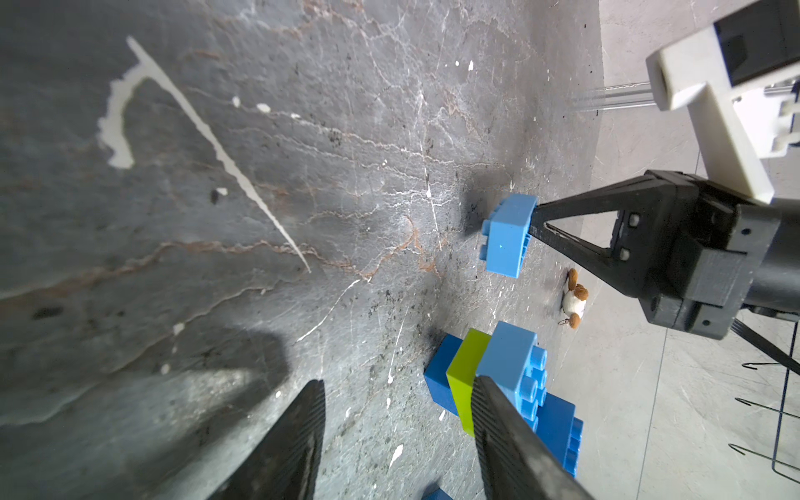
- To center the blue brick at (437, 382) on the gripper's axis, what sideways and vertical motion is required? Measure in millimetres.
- Right 24 mm and down 61 mm.
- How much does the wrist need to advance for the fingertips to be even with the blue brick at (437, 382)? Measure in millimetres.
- Around 52 mm.
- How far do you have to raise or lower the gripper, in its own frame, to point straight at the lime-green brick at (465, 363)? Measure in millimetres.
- Down 40 mm.
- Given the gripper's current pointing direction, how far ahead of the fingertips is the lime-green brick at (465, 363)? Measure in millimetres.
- Around 47 mm.
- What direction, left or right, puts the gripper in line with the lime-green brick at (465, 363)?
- Right.
